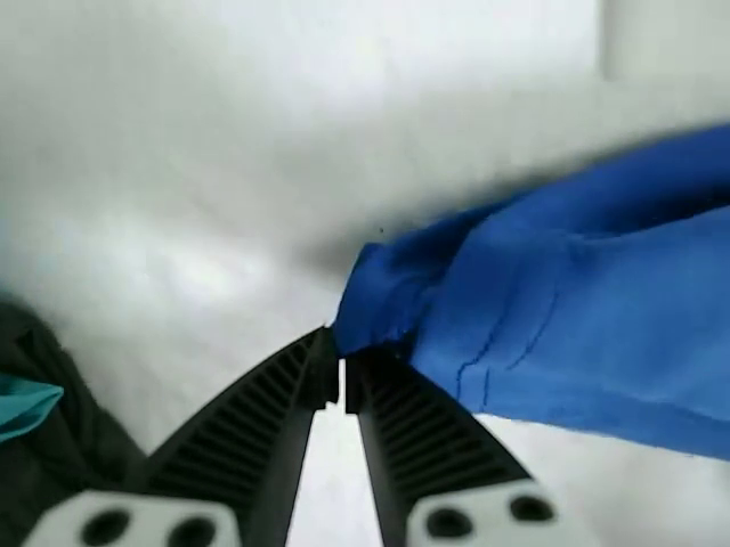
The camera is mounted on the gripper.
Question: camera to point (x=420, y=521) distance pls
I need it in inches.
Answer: It's 2.8 inches away.

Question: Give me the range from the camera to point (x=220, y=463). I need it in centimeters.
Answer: 8.6 centimeters from the camera.

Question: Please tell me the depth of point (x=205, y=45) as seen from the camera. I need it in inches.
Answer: The depth is 4.7 inches.

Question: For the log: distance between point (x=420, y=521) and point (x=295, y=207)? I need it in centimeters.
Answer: That's roughly 8.8 centimeters.

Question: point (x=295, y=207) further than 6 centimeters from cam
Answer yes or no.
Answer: Yes

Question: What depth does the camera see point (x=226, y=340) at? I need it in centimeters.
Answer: The depth is 16.1 centimeters.

